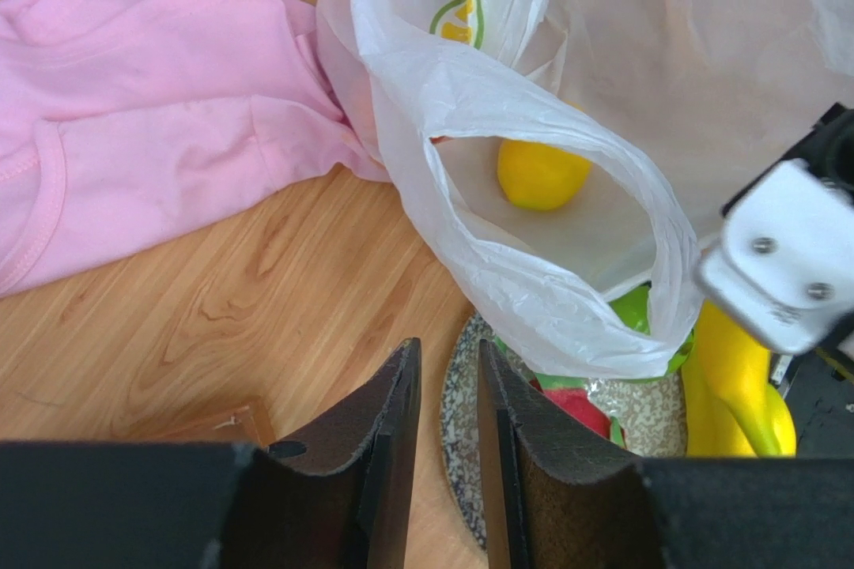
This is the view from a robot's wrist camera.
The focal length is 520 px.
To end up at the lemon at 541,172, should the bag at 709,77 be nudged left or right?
left
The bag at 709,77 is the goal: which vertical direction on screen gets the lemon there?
up
